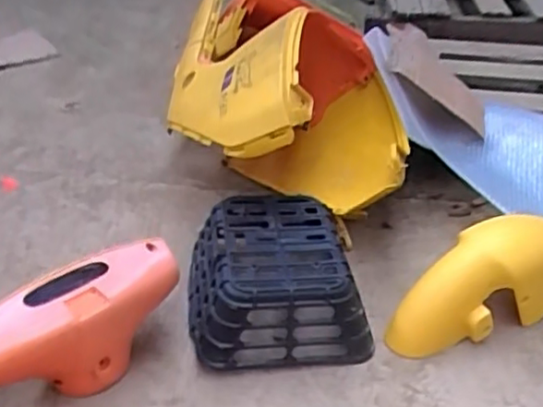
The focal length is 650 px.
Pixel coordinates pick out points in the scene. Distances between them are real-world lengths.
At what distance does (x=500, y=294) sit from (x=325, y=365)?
0.929 feet

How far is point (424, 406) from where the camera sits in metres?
0.886

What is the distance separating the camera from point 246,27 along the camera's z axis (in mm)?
1331

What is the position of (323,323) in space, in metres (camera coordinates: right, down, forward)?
(0.075, 0.172, 0.926)

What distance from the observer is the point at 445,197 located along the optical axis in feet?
4.268

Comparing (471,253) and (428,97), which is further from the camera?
(428,97)

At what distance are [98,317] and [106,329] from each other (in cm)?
3.2

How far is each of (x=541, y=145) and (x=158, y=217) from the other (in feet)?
2.504

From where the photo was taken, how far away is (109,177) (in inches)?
59.89

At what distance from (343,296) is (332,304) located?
1.9cm

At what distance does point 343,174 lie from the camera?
1253 millimetres

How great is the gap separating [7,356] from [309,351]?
0.408 meters

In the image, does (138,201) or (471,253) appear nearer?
(471,253)

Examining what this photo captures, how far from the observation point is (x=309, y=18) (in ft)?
3.735

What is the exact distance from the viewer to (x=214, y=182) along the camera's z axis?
1.478 metres

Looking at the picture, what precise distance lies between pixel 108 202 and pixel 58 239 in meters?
0.143

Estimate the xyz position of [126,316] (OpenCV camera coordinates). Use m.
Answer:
(-0.203, 0.159, 0.914)

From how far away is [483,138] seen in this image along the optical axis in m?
1.223

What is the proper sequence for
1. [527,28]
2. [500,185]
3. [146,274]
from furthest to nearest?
1. [527,28]
2. [500,185]
3. [146,274]

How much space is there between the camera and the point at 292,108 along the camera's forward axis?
0.963m

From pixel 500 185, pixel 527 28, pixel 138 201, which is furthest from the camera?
pixel 527 28

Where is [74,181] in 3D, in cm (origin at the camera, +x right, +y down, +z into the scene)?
(-44.0, -5.0, 145.4)
